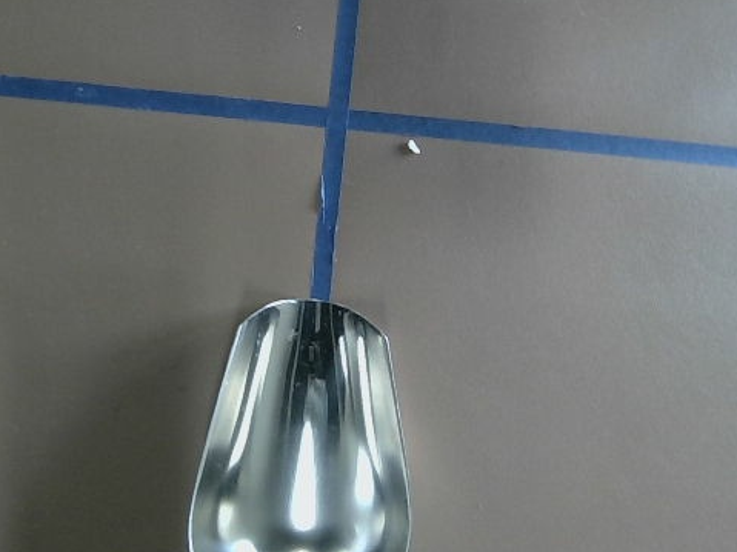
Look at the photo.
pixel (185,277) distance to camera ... 13.3in
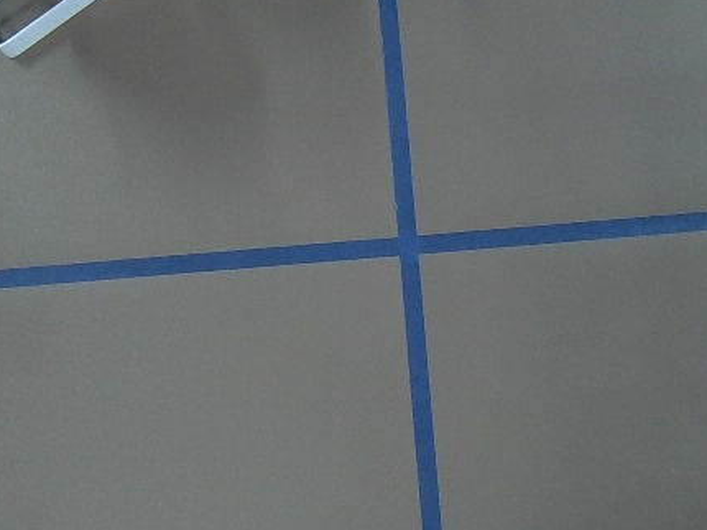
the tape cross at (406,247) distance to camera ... 15.8in
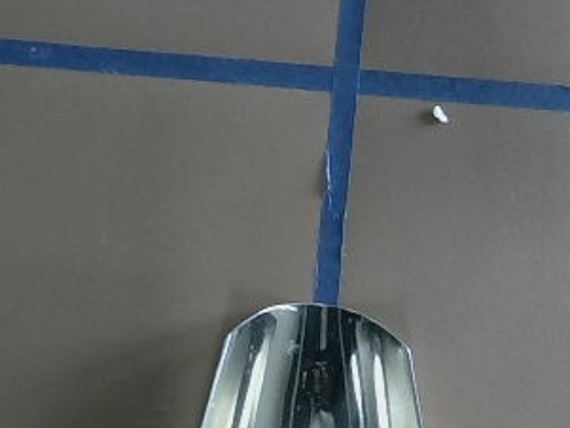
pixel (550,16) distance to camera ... 13.7in
